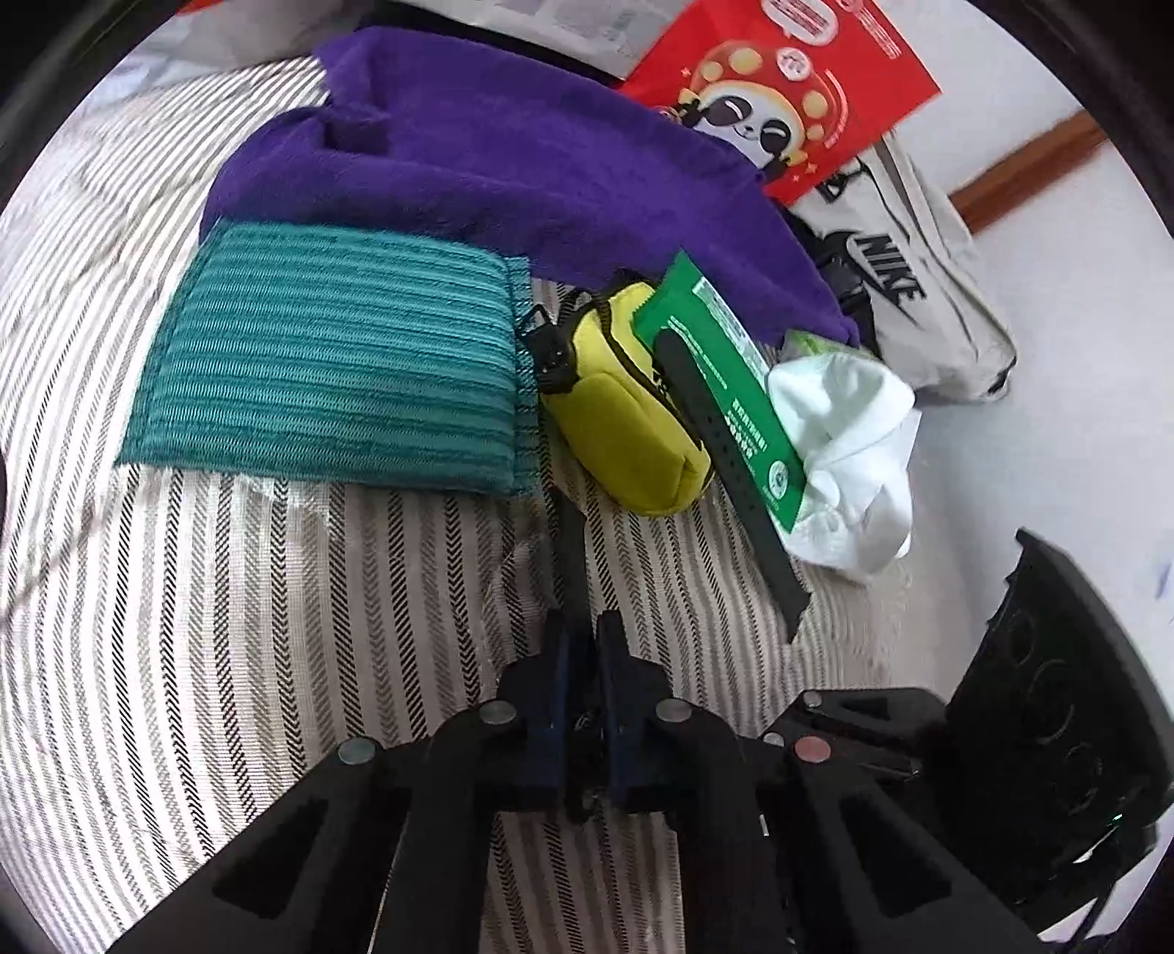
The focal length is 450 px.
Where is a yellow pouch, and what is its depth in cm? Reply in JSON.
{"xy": [621, 425], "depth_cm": 12.4}
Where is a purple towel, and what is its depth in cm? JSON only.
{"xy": [442, 137], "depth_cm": 16.3}
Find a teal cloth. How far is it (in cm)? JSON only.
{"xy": [307, 352], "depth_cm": 9.5}
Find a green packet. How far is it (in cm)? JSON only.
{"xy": [687, 306], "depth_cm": 16.3}
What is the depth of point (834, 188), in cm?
32.2
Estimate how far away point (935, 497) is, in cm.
40.2
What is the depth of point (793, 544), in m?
0.195
